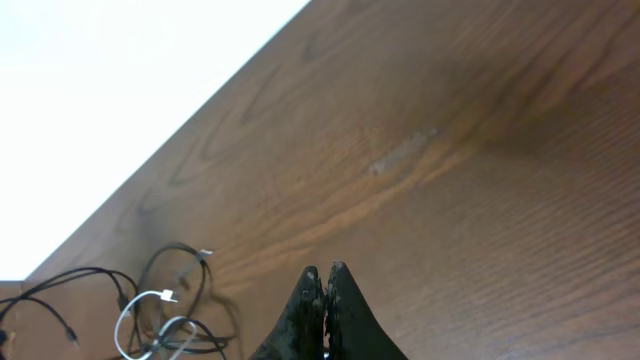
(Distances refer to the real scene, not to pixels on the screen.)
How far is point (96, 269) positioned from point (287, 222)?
1.691ft

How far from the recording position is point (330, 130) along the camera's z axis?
0.414m

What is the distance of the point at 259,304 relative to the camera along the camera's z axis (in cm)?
40.7

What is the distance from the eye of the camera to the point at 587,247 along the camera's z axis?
0.243 metres

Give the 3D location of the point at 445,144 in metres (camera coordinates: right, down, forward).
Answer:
(0.129, -0.034, 0.325)

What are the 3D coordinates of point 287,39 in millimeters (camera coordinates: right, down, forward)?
(-46, -219, 509)

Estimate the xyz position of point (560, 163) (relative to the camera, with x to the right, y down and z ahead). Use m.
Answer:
(0.202, -0.013, 0.266)

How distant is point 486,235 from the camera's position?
0.931ft

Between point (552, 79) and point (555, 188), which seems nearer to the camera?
point (555, 188)

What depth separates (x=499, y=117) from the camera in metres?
0.302

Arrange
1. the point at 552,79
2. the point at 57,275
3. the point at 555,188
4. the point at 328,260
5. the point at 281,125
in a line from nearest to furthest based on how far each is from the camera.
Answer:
the point at 555,188
the point at 552,79
the point at 328,260
the point at 281,125
the point at 57,275

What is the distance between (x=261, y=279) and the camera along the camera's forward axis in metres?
0.415

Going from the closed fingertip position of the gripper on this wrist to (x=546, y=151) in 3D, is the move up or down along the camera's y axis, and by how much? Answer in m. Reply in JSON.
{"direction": "up", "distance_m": 0.058}

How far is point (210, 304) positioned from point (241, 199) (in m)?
0.154

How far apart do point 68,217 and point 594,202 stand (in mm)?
937

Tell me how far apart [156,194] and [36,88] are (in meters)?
0.241

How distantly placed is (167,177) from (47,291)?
50.4 centimetres

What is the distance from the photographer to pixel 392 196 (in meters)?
0.343

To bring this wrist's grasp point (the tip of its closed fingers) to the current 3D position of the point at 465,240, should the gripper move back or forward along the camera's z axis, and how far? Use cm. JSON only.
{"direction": "forward", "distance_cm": 19.7}

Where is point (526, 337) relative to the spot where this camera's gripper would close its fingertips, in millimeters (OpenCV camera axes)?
(163, 89, 155)

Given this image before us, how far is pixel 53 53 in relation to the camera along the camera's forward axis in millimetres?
445

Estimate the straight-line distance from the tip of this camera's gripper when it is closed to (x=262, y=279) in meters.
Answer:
0.340

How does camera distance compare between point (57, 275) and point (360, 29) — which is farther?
point (57, 275)

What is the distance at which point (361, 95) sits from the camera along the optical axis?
0.399 m

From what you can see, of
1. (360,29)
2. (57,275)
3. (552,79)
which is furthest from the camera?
(57,275)

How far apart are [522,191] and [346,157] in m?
0.184
